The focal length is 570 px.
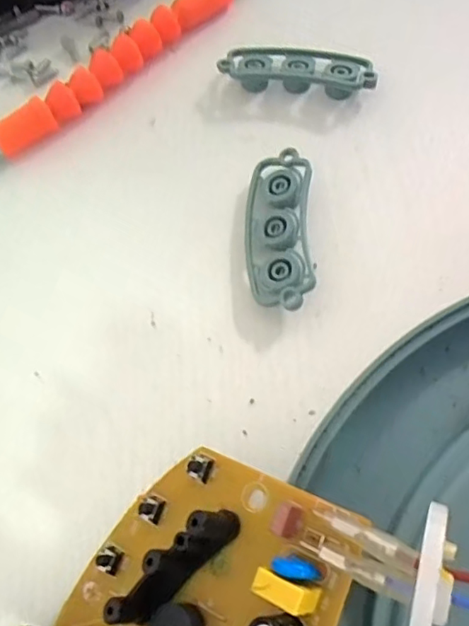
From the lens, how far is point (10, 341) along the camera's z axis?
223 millimetres

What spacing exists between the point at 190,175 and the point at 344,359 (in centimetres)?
10.8

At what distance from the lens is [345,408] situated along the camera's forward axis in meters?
0.171

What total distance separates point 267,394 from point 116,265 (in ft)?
0.271

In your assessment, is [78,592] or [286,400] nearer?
[78,592]

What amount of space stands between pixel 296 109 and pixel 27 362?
0.163 m

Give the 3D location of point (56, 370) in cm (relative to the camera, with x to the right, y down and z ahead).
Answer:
(-6.8, 2.2, 21.8)

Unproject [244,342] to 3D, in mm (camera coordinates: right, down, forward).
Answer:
(4, 11, 219)

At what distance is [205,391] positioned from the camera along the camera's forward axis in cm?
21.1

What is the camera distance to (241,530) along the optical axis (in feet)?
0.515

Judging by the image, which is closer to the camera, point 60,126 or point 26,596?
point 26,596

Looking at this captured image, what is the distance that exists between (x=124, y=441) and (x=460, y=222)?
0.535 feet

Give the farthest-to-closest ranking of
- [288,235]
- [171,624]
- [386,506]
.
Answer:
1. [288,235]
2. [386,506]
3. [171,624]

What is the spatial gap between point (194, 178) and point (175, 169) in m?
0.011

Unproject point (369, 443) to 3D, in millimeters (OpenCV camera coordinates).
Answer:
(44, 42, 181)

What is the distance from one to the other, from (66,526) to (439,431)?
0.129m

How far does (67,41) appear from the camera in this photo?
284mm

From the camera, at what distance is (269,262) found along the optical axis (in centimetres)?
22.4

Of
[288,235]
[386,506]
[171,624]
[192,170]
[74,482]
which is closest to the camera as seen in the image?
[171,624]

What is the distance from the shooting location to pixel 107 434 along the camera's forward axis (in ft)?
0.684

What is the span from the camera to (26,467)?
0.205 meters

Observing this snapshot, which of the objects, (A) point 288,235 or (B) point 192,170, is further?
(B) point 192,170

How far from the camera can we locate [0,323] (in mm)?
227
